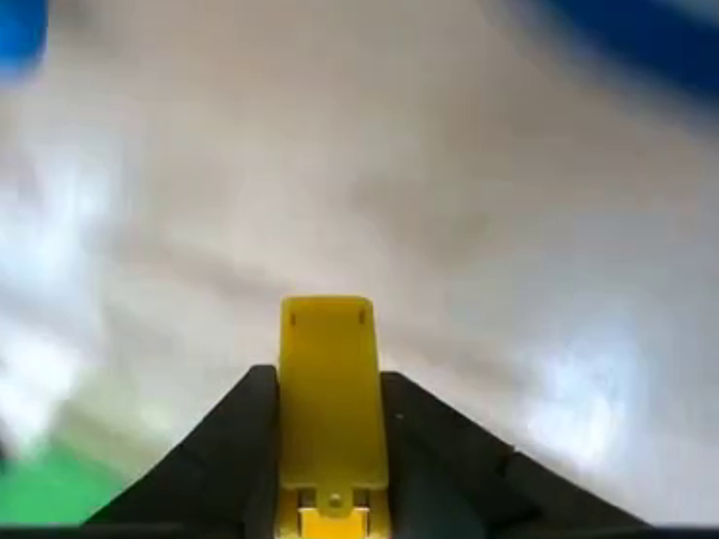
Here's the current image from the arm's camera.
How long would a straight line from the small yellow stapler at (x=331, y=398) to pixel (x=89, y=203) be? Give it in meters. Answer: That's roughly 0.107 m.
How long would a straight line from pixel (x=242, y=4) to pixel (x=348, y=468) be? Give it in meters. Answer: That's roughly 0.074 m.
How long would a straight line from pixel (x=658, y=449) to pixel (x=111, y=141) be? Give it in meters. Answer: That's roughly 0.131 m.
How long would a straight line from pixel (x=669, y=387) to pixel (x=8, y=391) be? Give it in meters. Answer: That's roughly 0.360 m.
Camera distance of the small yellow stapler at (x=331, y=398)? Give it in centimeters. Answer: It's 9.3 cm away.
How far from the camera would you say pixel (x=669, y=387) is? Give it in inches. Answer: Roughly 4.4 in.
